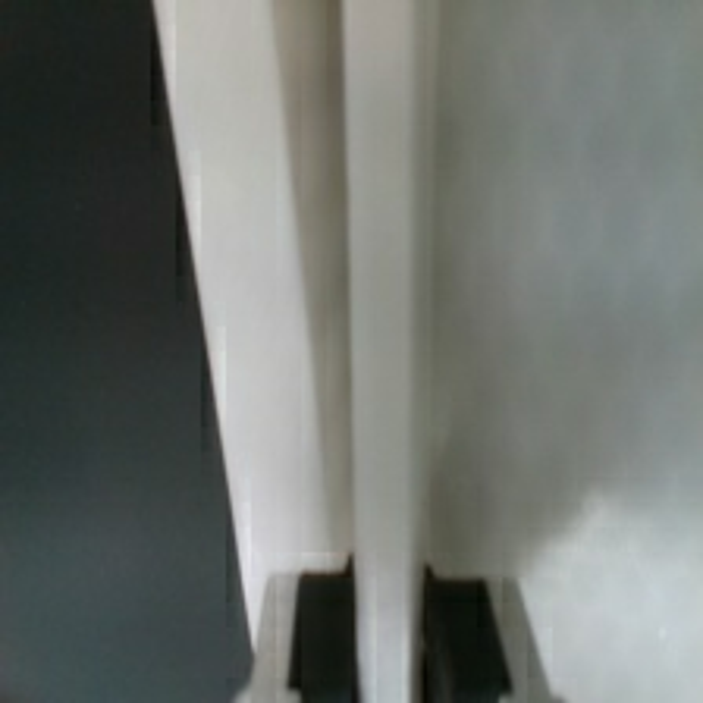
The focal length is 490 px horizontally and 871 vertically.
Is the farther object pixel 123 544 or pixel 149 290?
pixel 123 544

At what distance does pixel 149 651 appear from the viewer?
0.161 metres

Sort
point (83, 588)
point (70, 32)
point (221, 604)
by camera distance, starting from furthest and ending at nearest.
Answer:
point (83, 588)
point (221, 604)
point (70, 32)

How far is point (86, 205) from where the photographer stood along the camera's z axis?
0.422 feet

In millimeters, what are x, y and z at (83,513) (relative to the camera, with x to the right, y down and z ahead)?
(-87, 30, 158)

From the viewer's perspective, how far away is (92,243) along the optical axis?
13.1cm

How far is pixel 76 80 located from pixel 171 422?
0.053m

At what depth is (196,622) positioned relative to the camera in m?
0.149

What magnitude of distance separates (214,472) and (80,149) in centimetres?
5.7

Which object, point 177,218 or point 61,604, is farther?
point 61,604

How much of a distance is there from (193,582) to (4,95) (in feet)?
0.295

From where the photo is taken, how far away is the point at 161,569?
0.150 metres

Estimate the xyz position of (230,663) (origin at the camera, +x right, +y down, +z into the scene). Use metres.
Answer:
(-0.037, 0.053, 0.148)

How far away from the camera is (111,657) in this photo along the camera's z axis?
17.0 centimetres

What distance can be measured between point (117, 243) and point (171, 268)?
0.016 meters

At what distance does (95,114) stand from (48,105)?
16mm

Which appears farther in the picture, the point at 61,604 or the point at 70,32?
the point at 61,604

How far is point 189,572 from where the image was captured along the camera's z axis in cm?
14.5

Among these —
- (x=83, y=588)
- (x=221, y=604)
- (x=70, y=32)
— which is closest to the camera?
(x=70, y=32)

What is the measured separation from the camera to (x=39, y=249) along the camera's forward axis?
0.139 m

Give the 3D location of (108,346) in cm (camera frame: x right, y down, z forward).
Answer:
(-6.9, 0.0, 13.8)

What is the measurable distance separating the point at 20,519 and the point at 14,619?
33mm

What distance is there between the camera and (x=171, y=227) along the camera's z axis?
0.121 m
